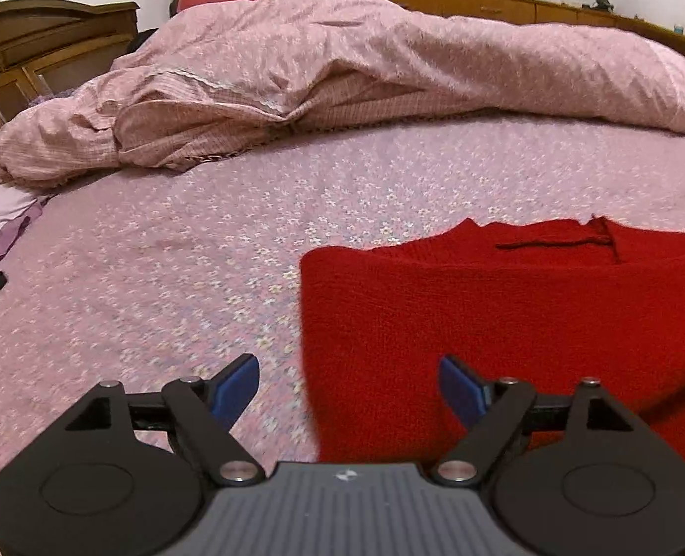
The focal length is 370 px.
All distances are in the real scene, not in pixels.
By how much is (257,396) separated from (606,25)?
2543 millimetres

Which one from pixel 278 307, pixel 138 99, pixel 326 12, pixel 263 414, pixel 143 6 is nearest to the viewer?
pixel 263 414

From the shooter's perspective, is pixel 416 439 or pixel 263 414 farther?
pixel 263 414

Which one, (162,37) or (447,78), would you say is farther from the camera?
(162,37)

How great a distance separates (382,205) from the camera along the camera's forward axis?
1.222 feet

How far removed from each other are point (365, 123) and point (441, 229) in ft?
0.974

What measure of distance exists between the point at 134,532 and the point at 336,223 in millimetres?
331

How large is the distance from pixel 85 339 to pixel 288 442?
207 mm

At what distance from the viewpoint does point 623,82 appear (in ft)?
1.526

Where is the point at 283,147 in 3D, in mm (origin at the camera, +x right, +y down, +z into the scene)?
(-88, -193, 519)

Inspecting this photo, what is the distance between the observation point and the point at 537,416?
0.087 meters

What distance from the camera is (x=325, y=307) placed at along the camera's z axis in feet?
0.712

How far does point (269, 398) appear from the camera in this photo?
0.209 meters

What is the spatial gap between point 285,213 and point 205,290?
13.0cm

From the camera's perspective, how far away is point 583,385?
0.087m

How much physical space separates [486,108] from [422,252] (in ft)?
1.445

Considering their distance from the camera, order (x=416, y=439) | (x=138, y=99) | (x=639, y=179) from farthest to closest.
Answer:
(x=138, y=99)
(x=639, y=179)
(x=416, y=439)

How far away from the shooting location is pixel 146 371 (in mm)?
229

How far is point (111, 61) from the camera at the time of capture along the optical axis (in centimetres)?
119.9

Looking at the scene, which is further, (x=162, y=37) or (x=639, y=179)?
(x=162, y=37)

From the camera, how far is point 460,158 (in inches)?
17.07

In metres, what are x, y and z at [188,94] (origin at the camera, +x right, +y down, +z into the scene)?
(-0.237, -0.281, 0.483)

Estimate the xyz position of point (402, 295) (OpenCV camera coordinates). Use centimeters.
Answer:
(3.6, 1.1, 21.8)
